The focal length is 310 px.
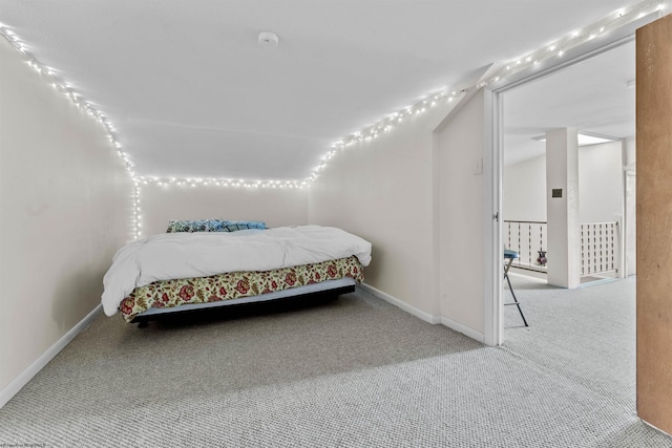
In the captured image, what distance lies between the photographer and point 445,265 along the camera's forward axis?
8.47ft

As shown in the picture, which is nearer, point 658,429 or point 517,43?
point 658,429

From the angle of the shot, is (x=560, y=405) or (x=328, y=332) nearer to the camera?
(x=560, y=405)

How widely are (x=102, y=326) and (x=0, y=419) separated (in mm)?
1205

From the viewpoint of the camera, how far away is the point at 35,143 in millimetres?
1873

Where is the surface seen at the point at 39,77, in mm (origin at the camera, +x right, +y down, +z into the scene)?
(-1915, -949, 1974)

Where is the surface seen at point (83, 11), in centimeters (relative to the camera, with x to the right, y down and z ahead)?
(-122, -103, 147)

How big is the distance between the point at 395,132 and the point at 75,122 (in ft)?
9.10

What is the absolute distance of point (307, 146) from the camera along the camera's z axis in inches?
166

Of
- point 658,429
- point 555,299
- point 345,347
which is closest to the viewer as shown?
point 658,429

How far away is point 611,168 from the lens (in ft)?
14.7

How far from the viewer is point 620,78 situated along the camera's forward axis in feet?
7.92

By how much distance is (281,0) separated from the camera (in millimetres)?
1399

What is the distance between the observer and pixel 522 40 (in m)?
1.74

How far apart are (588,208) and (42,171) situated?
655cm

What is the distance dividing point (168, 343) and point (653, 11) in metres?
3.34

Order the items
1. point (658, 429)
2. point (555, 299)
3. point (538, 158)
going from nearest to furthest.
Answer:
1. point (658, 429)
2. point (555, 299)
3. point (538, 158)

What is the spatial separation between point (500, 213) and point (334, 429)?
66.7 inches

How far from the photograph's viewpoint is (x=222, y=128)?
11.2 ft

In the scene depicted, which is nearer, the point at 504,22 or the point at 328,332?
the point at 504,22

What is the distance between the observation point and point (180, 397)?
1571mm

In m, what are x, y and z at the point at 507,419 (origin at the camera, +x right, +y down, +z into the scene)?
(0.78, 0.89, 1.39)

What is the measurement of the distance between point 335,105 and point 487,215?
163cm
